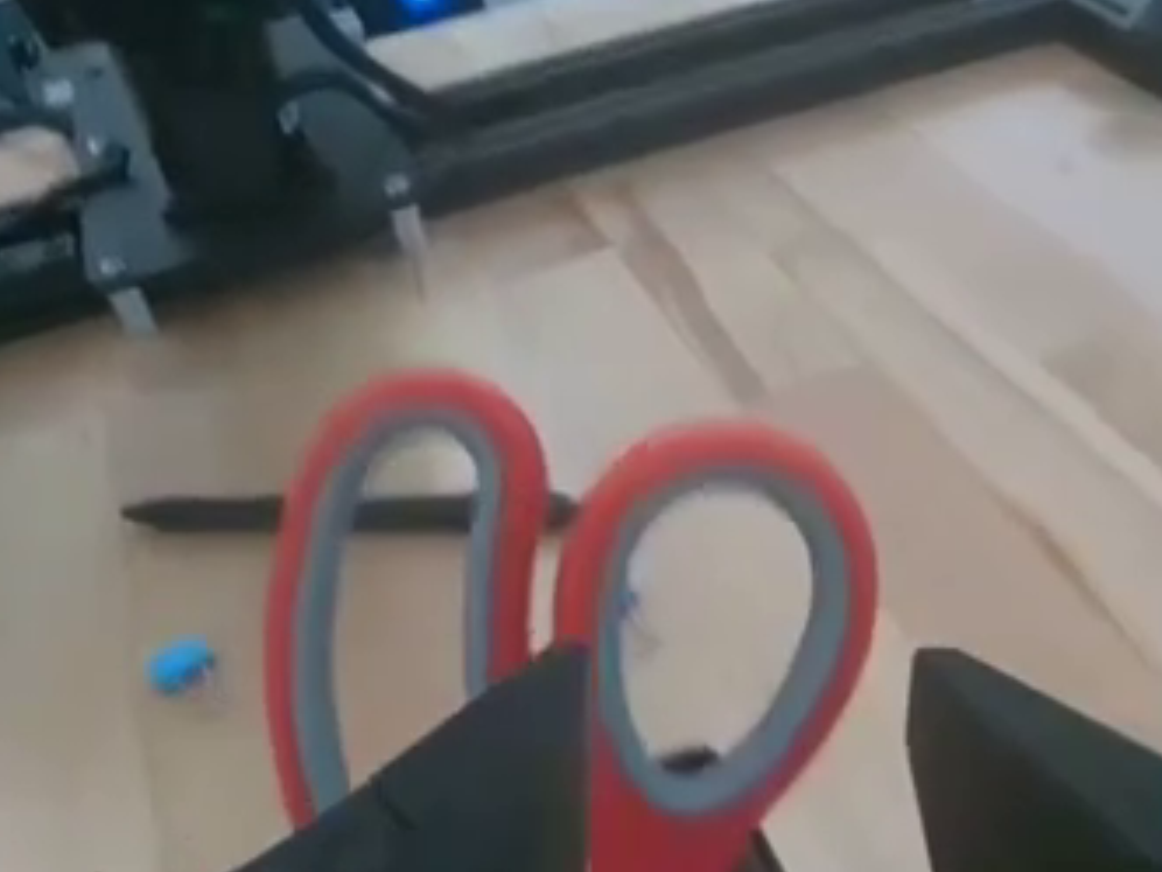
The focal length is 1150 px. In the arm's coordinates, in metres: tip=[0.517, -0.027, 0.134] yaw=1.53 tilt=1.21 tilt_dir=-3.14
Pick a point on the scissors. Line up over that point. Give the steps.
Scissors: at (673, 817)
Where the gripper would land: below the picture
Gap right in the picture ≈ -0.010 m
Gap up in the picture ≈ 0.009 m
Picture right, in the arm's axes = (cos(yaw), sin(yaw)) = (cos(1.53), sin(1.53)) = (0.041, 0.999)
Picture up, in the arm's axes = (-sin(yaw), cos(yaw)) = (-0.999, 0.041)
Move = gap right * picture right + gap up * picture up = -0.010 * (0.041, 0.999) + 0.009 * (-0.999, 0.041) = (-0.009, -0.010) m
Target = tip + move = (0.517, -0.027) + (-0.009, -0.010) = (0.508, -0.037) m
Distance to move = sqrt((-0.009)^2 + (-0.010)^2) = 0.013 m
Lined up before moving (within 0.02 m)? 0.013 < 0.02, so yes
